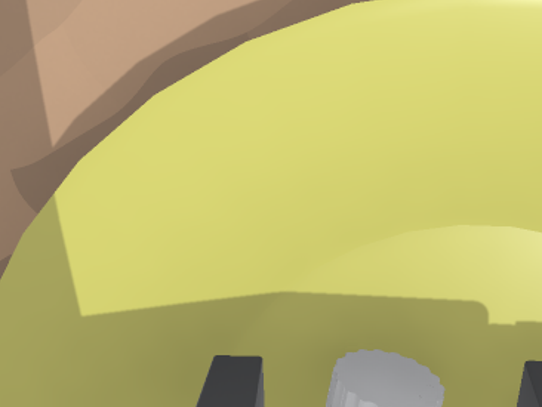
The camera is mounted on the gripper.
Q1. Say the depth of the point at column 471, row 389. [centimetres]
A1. Around 12.6 centimetres.

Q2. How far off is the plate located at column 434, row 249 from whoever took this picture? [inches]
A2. Around 4.7 inches.

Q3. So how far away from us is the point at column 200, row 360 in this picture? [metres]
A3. Around 0.130 metres.

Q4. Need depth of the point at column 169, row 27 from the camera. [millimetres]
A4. Around 120 millimetres.

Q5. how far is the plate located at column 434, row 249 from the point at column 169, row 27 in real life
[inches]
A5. Around 2.3 inches.

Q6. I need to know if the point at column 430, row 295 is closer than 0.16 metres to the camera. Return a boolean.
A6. True

